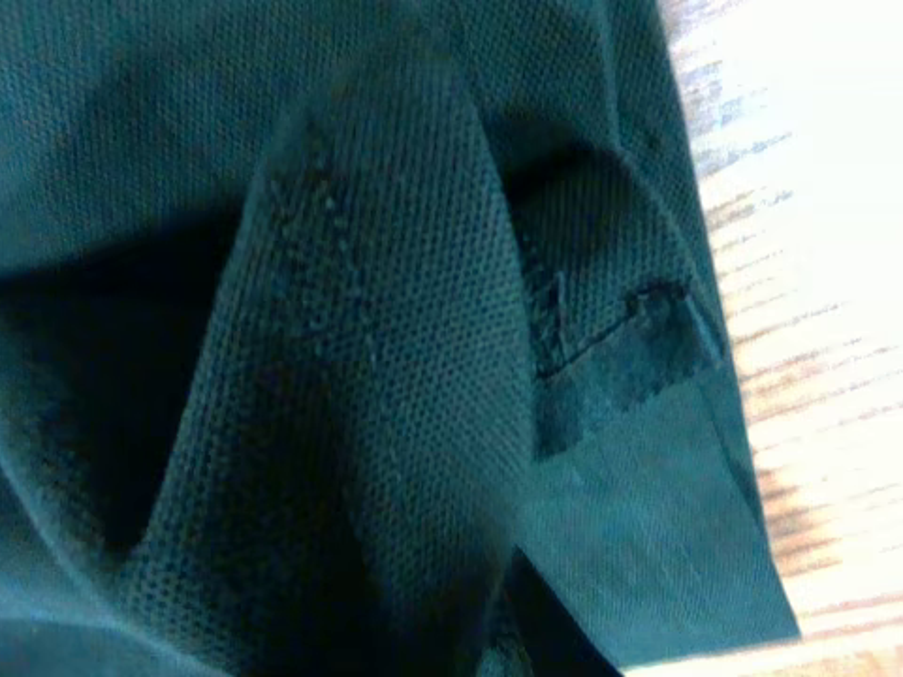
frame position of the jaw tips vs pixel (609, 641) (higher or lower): Higher
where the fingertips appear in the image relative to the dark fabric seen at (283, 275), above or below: Below
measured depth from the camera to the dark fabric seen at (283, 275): 7 centimeters
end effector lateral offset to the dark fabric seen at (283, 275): Left: 2 centimeters
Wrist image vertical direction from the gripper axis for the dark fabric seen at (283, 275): Up
